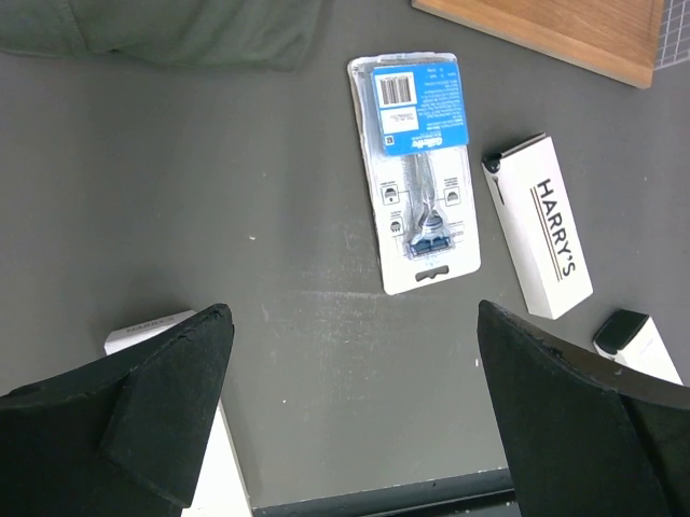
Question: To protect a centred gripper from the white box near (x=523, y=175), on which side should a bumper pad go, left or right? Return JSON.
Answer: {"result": "right"}

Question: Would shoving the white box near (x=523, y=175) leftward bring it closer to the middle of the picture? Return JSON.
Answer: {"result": "yes"}

